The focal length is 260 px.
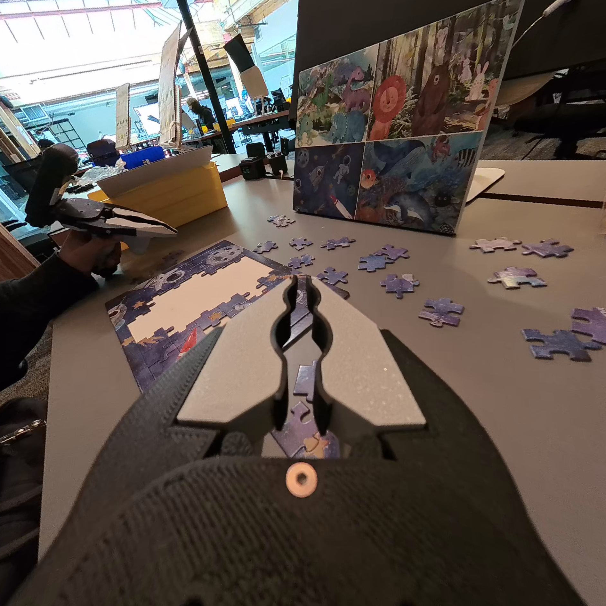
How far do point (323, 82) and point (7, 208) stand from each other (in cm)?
550.4

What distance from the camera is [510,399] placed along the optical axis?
166mm

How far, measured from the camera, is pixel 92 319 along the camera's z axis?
1.205ft

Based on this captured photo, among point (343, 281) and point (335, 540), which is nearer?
point (335, 540)

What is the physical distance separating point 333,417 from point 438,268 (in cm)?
26.4

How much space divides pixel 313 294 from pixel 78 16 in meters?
7.94

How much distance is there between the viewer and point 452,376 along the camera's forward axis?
0.19 metres

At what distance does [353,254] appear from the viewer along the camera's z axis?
1.137 ft

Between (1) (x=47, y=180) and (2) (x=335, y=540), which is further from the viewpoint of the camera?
(1) (x=47, y=180)

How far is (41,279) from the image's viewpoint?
1.278 ft

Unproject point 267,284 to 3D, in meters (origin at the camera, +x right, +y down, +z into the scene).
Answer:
(-0.047, -0.026, 0.334)

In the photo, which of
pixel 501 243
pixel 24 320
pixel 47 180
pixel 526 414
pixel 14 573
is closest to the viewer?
pixel 526 414

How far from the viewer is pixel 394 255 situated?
320 mm

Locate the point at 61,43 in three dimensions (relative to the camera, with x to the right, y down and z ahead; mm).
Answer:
(-4365, -4708, 4626)

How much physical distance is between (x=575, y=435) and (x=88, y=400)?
1.218 ft

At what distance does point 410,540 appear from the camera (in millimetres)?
43

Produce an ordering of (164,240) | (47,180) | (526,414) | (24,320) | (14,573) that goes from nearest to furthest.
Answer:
(526,414)
(14,573)
(47,180)
(24,320)
(164,240)

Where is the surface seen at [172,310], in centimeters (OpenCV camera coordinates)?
(-17.1, 0.8, 33.7)

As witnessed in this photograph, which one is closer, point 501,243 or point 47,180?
point 501,243

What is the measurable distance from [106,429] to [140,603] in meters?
0.24

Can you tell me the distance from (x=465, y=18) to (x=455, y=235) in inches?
8.68

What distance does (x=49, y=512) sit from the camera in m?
0.18

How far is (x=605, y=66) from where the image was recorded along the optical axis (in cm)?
130.9
